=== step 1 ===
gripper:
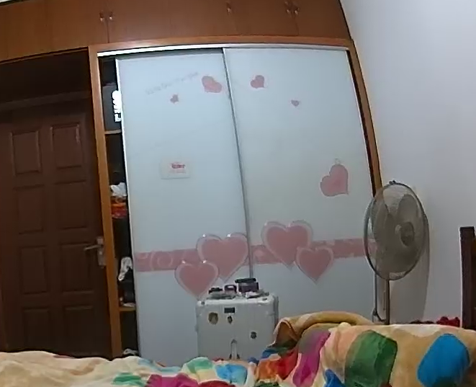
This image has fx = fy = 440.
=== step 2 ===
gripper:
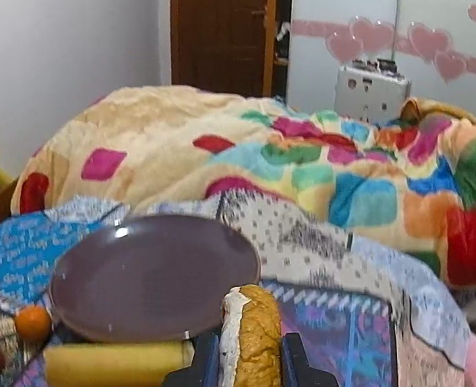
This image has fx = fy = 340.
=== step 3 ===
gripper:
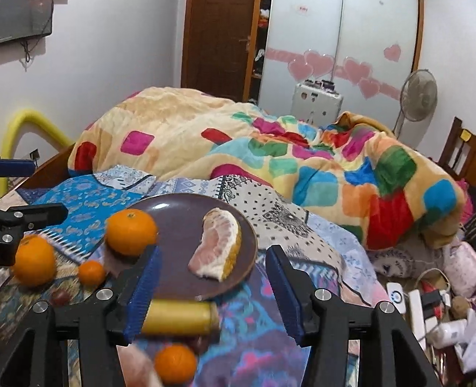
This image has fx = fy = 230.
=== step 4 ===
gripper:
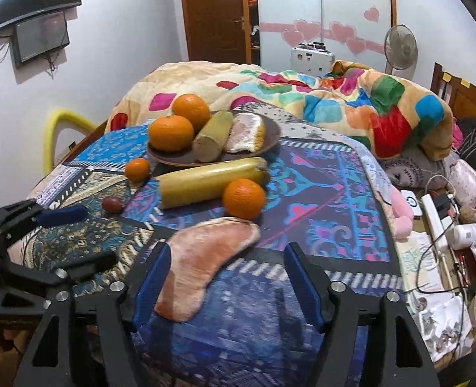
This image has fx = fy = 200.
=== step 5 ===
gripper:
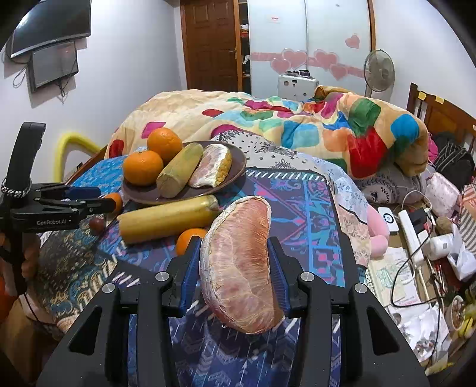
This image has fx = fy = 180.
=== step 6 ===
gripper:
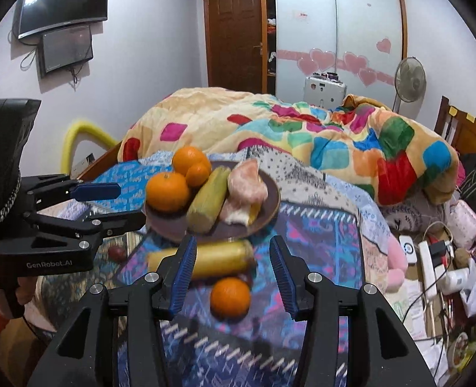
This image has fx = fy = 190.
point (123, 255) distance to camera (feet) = 0.6
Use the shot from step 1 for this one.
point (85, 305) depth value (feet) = 8.7
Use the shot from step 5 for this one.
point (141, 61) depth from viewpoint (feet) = 4.6
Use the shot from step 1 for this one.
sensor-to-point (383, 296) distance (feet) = 7.1
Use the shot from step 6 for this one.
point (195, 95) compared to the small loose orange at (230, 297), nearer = small loose orange at (230, 297)
